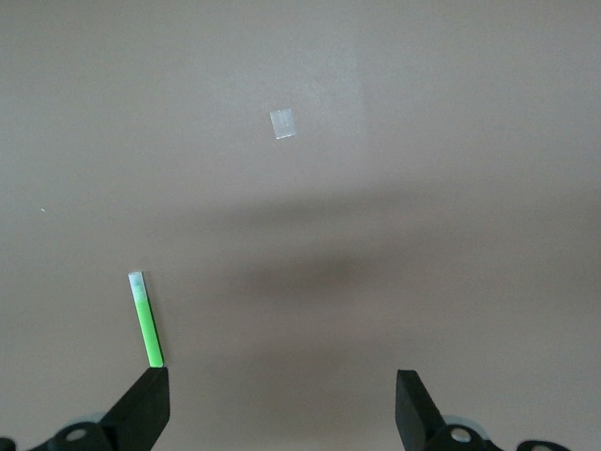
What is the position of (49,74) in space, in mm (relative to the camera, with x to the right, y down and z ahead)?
(-275, -166, 426)

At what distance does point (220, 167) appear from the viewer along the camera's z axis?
44.4 cm

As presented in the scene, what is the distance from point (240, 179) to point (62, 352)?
329 millimetres

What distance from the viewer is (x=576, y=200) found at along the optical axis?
0.442 metres

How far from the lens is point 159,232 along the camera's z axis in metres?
0.462

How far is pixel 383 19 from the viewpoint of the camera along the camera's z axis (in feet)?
1.335

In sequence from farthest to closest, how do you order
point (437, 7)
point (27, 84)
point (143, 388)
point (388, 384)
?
point (388, 384) → point (27, 84) → point (437, 7) → point (143, 388)

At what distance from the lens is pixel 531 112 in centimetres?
42.3

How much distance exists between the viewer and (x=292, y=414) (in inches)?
20.14

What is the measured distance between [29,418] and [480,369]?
608 mm

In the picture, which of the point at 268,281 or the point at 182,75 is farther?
the point at 268,281

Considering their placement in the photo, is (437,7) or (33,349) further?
(33,349)

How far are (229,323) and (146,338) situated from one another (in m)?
0.109

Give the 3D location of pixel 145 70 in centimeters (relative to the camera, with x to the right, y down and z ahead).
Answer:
(-16.9, -16.9, 42.3)

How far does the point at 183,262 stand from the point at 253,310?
0.343 ft

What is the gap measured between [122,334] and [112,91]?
294 mm

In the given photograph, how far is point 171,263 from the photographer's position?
470mm

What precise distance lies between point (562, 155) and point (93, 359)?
627 millimetres

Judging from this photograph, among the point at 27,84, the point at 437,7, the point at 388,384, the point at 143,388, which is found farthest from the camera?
the point at 388,384

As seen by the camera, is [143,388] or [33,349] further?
[33,349]

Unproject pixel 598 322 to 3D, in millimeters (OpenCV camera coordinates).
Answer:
(377, 123, 473)

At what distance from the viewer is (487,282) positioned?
0.466 m

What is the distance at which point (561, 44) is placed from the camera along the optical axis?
40.7 centimetres
